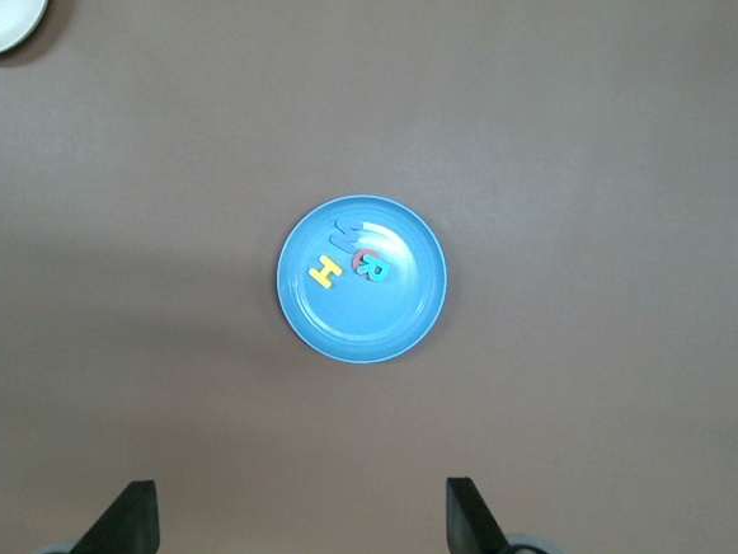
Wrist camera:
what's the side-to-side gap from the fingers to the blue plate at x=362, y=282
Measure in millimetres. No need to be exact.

Right: 47 mm.

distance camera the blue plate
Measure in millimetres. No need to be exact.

590 mm.

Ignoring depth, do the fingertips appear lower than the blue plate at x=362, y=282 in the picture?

Yes.

